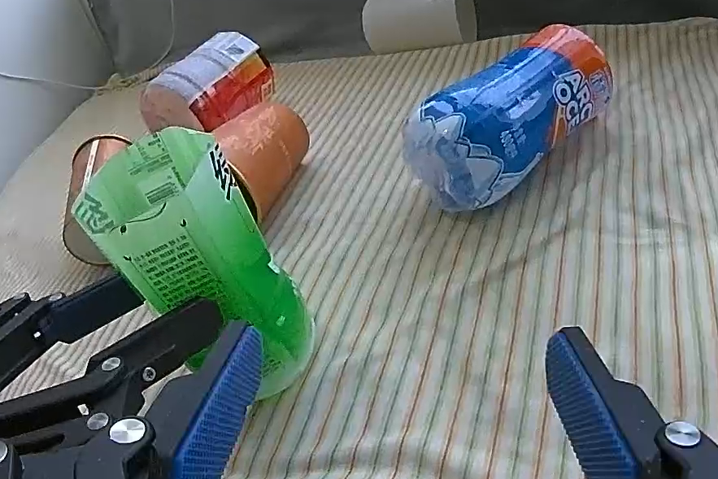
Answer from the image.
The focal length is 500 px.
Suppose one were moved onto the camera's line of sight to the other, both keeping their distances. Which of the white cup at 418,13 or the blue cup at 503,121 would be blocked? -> the white cup
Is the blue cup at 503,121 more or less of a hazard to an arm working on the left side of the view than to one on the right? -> less
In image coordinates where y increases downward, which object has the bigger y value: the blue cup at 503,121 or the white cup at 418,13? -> the blue cup
